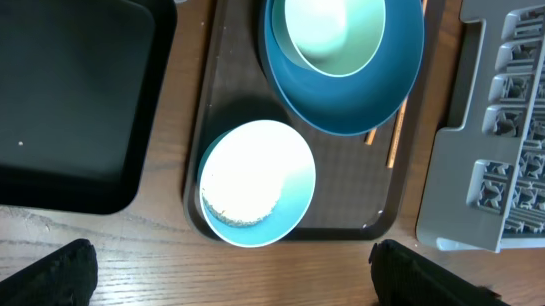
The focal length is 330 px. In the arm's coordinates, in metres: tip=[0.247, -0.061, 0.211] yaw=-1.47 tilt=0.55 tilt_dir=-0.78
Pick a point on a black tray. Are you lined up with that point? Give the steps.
Black tray: at (43, 35)
Where the gripper would land: (130, 154)
Gap right in the image ~ -0.064 m
Gap up in the image ~ 0.097 m
Image right, in the arm's axes = (cos(yaw), sin(yaw)) = (cos(-1.47), sin(-1.47)) = (0.101, -0.995)
Image up, in the arm's axes = (-sin(yaw), cos(yaw)) = (0.995, 0.101)
Move = gap right * image right + gap up * image up = -0.064 * (0.101, -0.995) + 0.097 * (0.995, 0.101) = (0.090, 0.073) m
Target = tip + move = (0.247, -0.061) + (0.090, 0.073) = (0.337, 0.012) m
Distance to move = sqrt(0.090**2 + 0.073**2) = 0.116 m
Lined up (within 0.02 m)? 0.116 >= 0.02, so no
